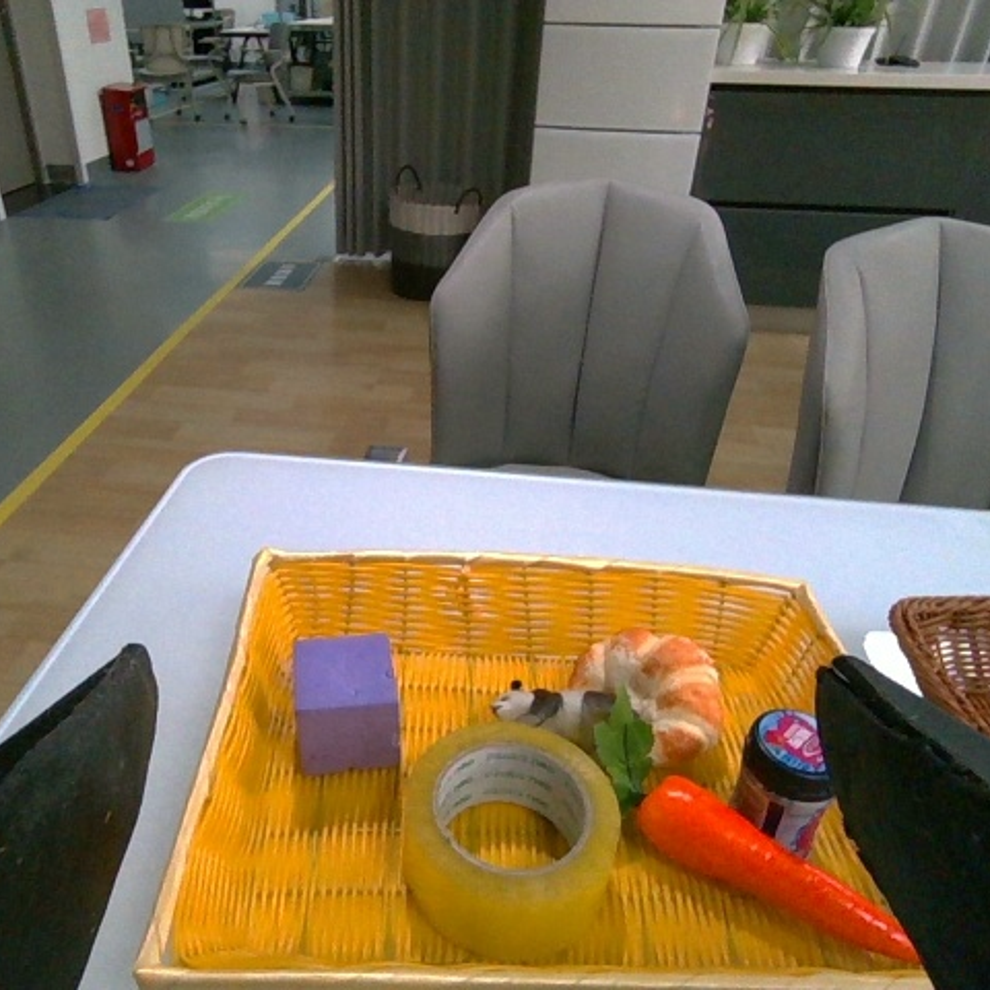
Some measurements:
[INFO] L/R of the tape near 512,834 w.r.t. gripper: right
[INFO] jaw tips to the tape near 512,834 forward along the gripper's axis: 232 millimeters
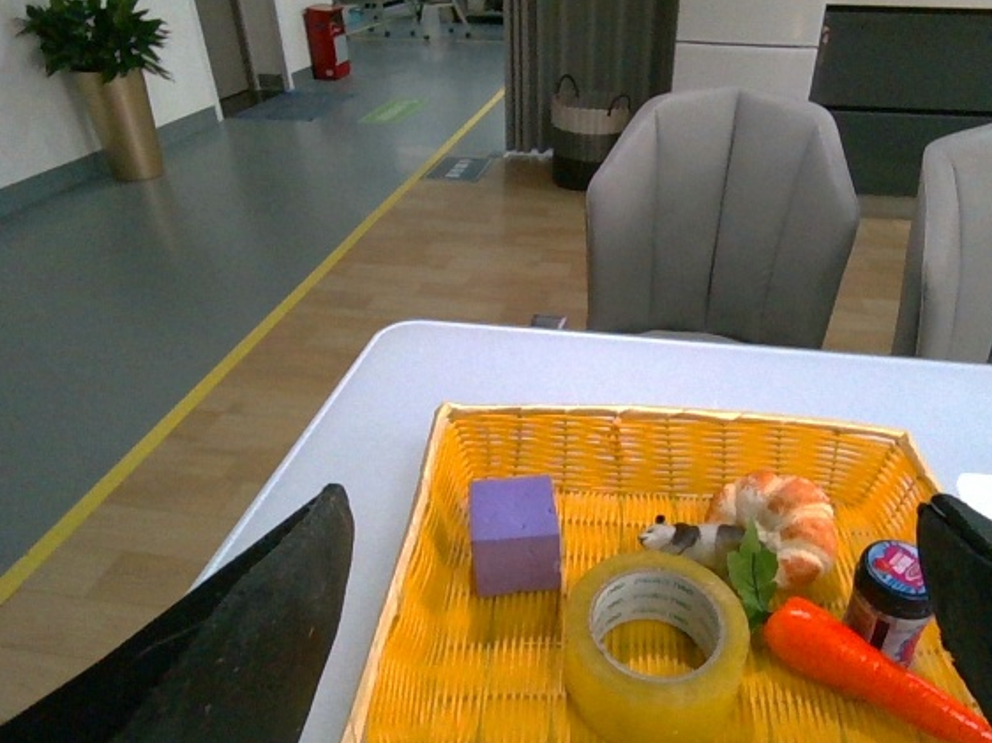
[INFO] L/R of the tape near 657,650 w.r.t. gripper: right
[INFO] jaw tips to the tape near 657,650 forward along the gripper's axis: 228 millimeters
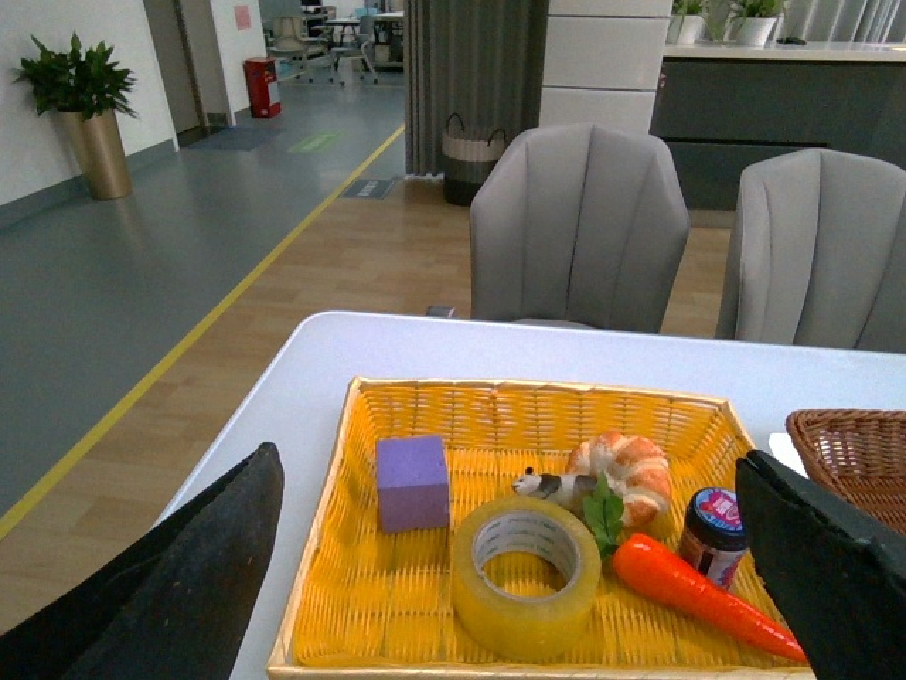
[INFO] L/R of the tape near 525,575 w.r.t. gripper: right
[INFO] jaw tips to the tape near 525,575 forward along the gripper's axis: 228 millimeters
